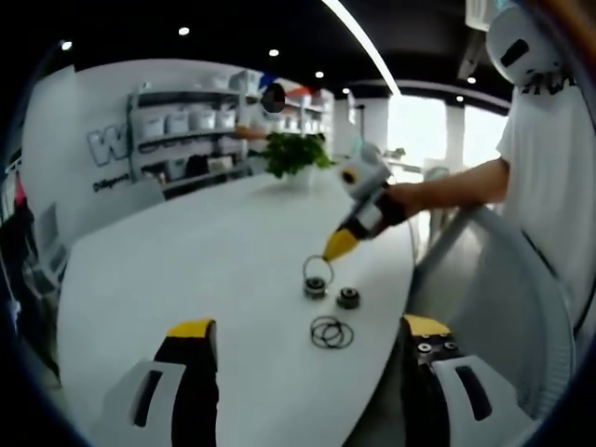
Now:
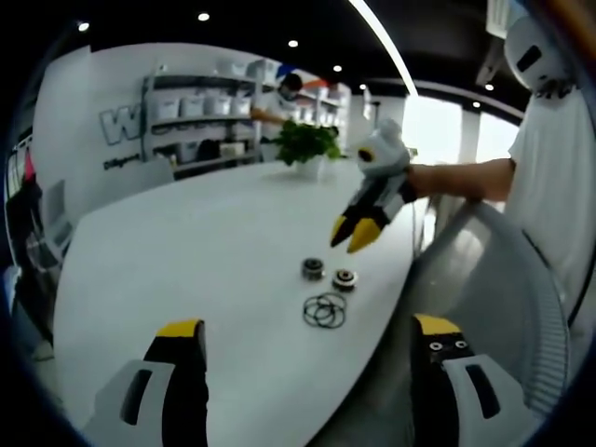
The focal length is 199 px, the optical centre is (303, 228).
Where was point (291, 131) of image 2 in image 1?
[279, 143]
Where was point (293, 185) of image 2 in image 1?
[285, 199]
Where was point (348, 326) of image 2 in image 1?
[357, 345]
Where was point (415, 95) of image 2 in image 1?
[398, 94]
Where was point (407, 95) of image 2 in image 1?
[390, 95]
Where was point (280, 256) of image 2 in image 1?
[280, 277]
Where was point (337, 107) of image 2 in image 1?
[321, 113]
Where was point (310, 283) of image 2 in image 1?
[314, 303]
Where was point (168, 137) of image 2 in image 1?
[155, 155]
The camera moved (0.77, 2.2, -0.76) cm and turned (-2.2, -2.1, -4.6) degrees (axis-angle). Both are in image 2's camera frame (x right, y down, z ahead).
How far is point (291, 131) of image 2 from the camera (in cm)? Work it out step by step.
Match in image 1: (279, 143)
Lens distortion: too large to triangulate
Estimated depth: about 91.6 cm
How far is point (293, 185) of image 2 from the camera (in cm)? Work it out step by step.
Match in image 1: (285, 199)
Lens distortion: small
Corrected for the turn = (285, 199) rotated by (2.2, 2.1, 4.6) degrees = (295, 190)
Shift in y = 190 - 185 = 5 px, too small to triangulate
Estimated depth: about 86.2 cm
